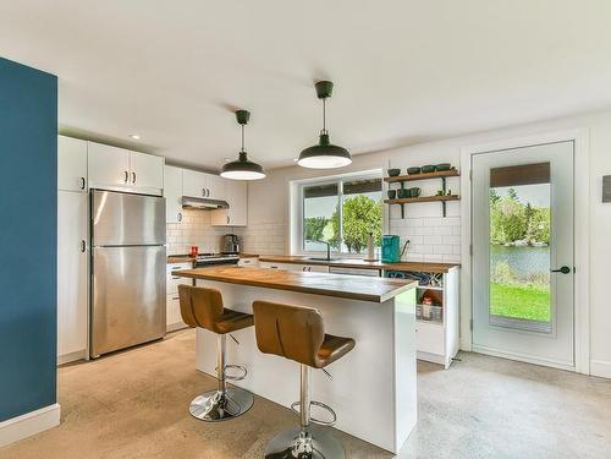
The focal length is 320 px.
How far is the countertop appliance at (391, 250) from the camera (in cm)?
368.4
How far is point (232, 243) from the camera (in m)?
5.445
